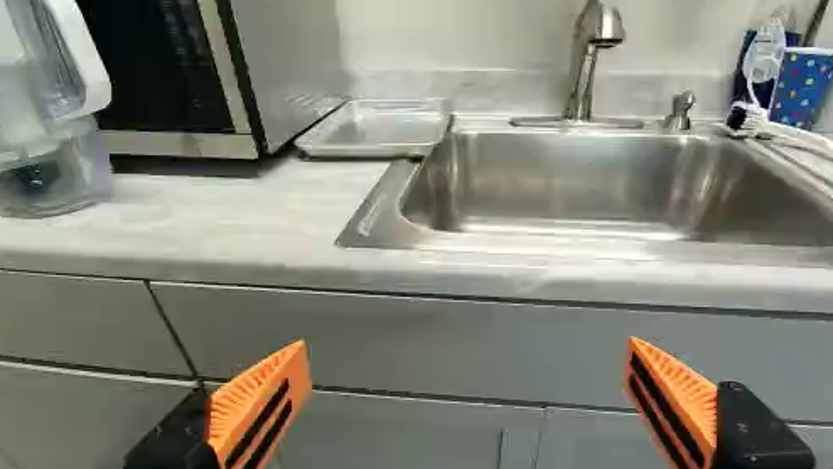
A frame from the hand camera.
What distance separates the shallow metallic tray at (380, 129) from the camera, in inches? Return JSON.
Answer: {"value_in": 29.6}
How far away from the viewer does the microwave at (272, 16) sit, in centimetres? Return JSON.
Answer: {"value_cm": 53.1}
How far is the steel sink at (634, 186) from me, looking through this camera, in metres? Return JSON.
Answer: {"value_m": 0.788}
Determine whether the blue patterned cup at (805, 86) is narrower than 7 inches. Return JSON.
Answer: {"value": true}
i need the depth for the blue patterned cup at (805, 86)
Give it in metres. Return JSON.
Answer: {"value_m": 0.658}
